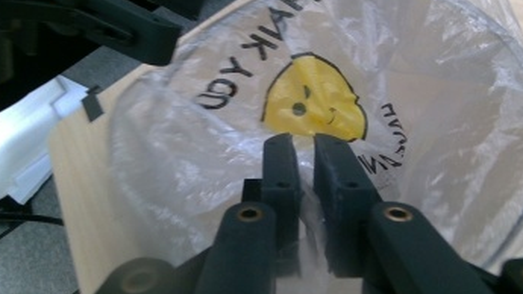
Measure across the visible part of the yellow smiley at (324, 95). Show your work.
Physical size ≈ 4.7 cm
Opposite edges: (268, 90), (357, 99)
Size in the image = sqrt((357 - 268)^2 + (99 - 90)^2) = 89 px
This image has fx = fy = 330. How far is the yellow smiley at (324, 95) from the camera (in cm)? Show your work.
Distance = focal length * physical size / size in the image = 330 * 4.7 / 89 = 17.4 cm
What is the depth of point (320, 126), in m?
0.172
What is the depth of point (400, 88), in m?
0.161
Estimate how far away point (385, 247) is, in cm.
6.4
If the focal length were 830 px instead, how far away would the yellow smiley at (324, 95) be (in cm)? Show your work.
Distance = focal length * physical size / size in the image = 830 * 4.7 / 89 = 43.8 cm
